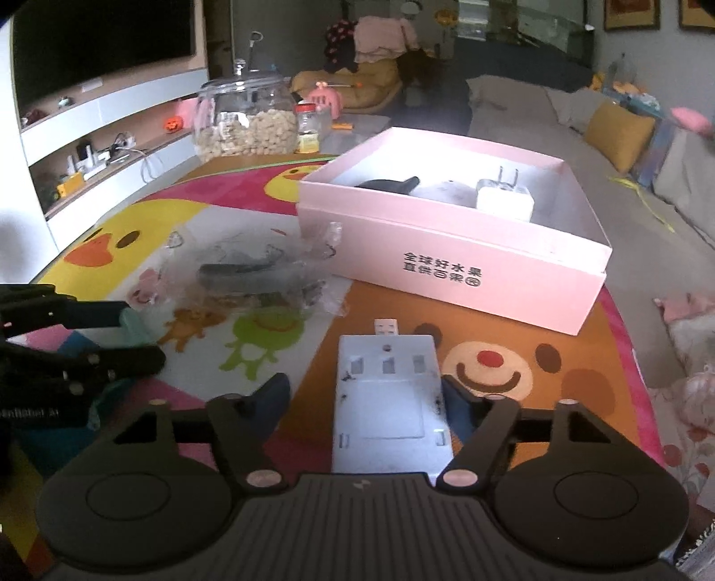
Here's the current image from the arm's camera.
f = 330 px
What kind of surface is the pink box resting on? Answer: It is on a table with a colourful cover showing cartoon animal faces.
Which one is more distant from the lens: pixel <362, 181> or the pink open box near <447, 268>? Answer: Pixel <362, 181>
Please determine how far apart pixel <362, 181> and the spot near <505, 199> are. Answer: About 4.9 inches
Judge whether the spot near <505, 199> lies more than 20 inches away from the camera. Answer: No
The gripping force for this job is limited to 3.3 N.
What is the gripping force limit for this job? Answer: 3.3 N
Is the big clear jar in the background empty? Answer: No, it is filled with pale, rounded pieces.
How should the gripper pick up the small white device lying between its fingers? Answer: Close the fingers gently on its two long sides and lift it straight up, without squeezing hard.
